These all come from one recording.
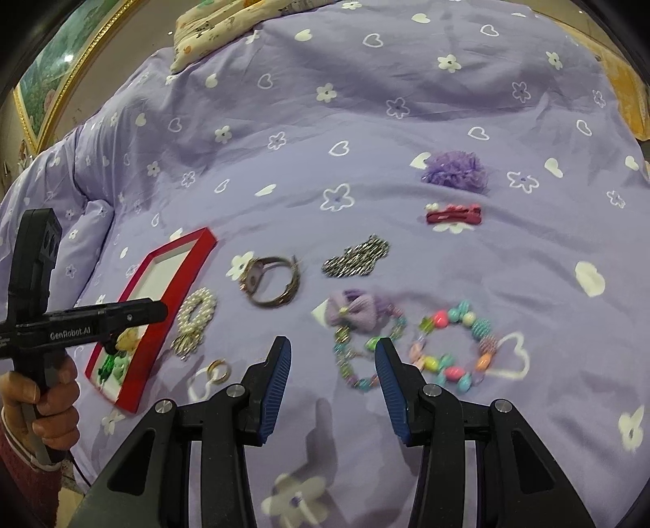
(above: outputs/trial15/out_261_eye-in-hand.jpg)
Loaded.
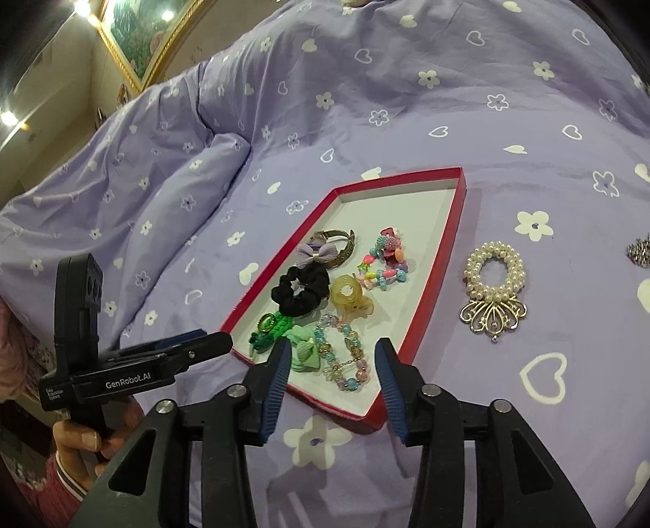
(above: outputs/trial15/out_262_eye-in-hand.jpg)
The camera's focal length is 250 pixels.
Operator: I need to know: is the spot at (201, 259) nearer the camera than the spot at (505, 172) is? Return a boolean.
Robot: false
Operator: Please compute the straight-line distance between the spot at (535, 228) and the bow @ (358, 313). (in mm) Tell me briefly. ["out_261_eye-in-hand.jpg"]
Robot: Roughly 194 millimeters in a straight line.
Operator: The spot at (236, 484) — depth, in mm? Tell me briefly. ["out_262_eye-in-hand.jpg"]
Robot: About 41 millimeters from the camera.
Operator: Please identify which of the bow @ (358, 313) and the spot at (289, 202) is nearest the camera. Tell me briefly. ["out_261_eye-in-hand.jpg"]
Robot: I'd say the bow @ (358, 313).
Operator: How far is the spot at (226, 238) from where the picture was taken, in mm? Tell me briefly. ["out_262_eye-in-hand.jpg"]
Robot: Around 503 millimeters.
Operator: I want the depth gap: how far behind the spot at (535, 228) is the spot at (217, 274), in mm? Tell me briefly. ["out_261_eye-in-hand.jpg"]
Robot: 123 millimeters farther.
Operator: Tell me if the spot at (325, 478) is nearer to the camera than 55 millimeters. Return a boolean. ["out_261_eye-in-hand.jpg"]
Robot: false
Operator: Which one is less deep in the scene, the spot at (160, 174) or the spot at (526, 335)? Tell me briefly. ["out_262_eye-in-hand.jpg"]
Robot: Going with the spot at (526, 335).
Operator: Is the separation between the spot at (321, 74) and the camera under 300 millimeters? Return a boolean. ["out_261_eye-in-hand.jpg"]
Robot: false
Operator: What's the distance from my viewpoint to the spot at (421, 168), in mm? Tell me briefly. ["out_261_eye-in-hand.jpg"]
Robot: It's about 307 millimeters away.
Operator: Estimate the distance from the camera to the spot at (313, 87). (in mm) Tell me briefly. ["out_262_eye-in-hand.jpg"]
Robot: The spot at (313, 87) sits about 456 millimeters away.
